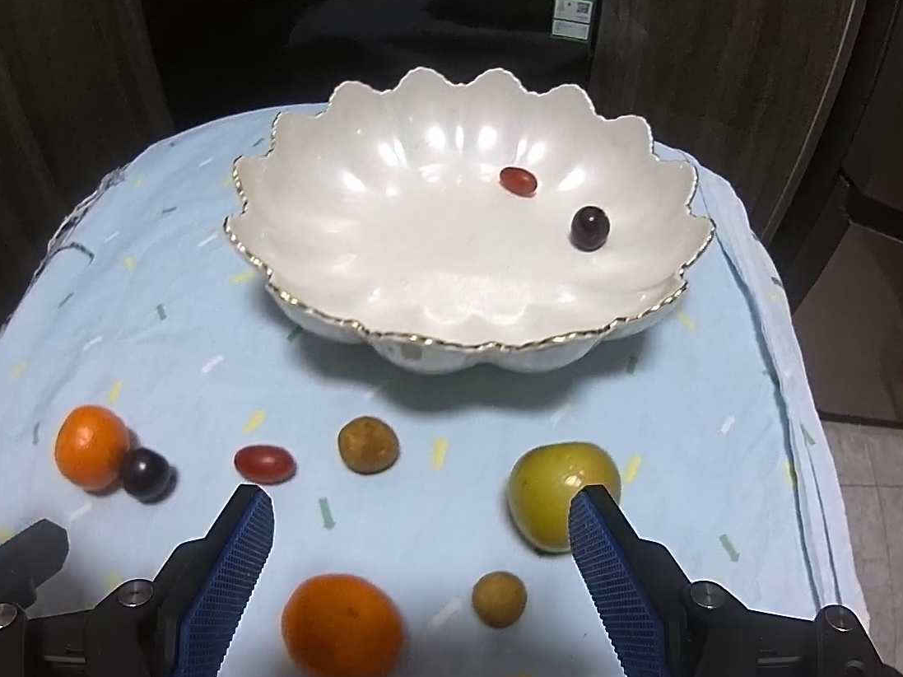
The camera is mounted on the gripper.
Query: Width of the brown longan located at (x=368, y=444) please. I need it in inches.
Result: 1.1
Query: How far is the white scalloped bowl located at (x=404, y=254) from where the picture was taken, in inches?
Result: 12.5
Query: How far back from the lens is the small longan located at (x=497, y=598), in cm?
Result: 18.0
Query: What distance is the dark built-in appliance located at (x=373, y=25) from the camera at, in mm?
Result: 513
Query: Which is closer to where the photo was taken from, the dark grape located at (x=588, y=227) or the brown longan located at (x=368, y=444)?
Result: brown longan
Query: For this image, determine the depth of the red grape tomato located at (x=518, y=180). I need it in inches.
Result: 13.6
